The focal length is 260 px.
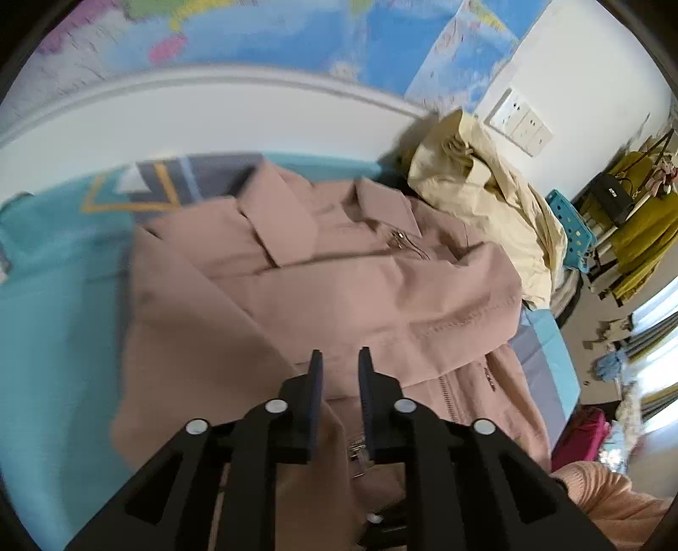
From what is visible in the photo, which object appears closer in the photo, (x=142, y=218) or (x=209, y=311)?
(x=209, y=311)

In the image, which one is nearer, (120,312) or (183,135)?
(120,312)

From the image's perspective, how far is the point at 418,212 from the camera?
0.316 m

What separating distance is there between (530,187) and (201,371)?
508 millimetres

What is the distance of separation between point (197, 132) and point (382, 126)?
9.18 inches

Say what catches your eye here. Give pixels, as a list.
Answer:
- blue bedcover (59,322)

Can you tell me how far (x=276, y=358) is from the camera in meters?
0.171

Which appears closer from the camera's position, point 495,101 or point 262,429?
point 262,429

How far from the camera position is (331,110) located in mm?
254

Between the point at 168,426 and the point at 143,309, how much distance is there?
8.6 centimetres

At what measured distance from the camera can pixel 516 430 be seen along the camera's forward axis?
0.246 meters

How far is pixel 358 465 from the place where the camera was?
18.0 cm

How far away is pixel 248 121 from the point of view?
0.230m

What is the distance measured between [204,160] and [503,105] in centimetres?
46.5

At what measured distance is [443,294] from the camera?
0.268 metres

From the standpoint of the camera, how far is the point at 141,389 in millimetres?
135

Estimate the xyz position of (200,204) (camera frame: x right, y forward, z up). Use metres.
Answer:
(-0.127, 0.204, 0.080)

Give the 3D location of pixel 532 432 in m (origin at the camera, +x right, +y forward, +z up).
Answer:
(0.265, 0.245, -0.192)
